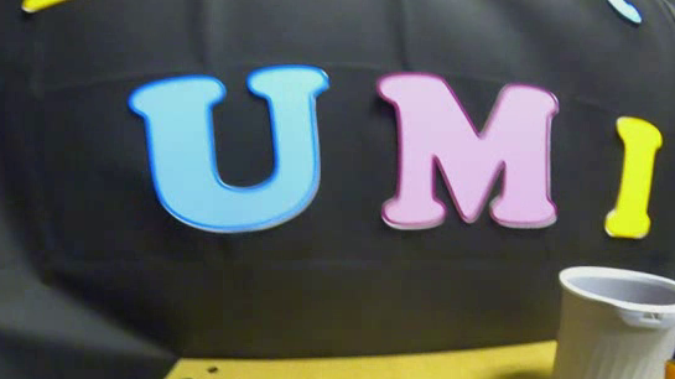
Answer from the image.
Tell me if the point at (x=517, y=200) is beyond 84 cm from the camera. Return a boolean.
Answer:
false
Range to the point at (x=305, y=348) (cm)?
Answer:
67.1 cm
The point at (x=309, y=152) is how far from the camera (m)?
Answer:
0.621 m
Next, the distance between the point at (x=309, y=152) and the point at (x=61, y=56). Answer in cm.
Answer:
50.0 cm
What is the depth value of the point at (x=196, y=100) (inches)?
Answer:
23.5 in
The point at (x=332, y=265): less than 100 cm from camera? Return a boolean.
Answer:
true
